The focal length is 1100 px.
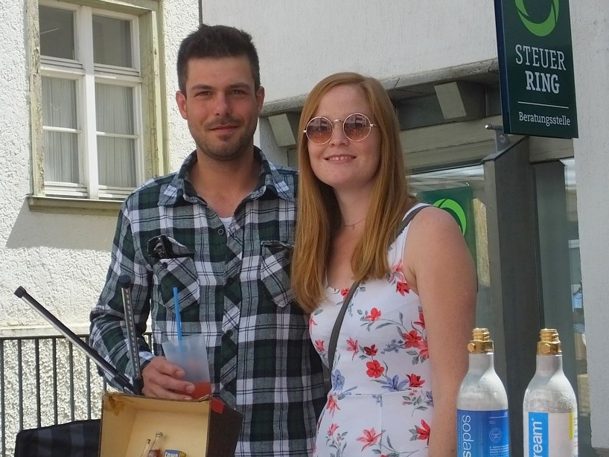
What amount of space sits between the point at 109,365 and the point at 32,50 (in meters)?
7.85

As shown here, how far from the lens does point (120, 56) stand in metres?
10.9

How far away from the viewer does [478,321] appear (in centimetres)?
741

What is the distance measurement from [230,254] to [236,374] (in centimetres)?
32

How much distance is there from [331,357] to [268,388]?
46cm

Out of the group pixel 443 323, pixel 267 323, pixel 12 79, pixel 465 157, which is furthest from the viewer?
pixel 12 79

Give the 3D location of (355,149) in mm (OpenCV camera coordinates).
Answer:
(110, -172, 2393)

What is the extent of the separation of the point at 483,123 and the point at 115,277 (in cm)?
483

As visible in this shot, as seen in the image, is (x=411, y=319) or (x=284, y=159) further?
(x=284, y=159)

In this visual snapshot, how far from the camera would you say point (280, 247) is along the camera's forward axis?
9.28ft

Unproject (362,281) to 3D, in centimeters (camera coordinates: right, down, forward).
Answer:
(12, 11, 235)

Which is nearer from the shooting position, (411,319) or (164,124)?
(411,319)

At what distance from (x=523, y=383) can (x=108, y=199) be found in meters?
4.83

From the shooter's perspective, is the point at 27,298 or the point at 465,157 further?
the point at 465,157

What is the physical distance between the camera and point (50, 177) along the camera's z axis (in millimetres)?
10163

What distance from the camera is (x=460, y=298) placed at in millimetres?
2224

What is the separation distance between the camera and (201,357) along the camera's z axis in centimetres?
233

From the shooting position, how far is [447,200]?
7630mm

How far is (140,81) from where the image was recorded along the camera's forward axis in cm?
1090

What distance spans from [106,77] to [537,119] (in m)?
5.51

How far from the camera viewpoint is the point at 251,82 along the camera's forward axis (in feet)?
9.53

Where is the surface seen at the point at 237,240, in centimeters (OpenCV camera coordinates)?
(-18, 3, 292)

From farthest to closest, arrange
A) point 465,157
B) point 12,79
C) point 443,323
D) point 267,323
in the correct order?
point 12,79
point 465,157
point 267,323
point 443,323
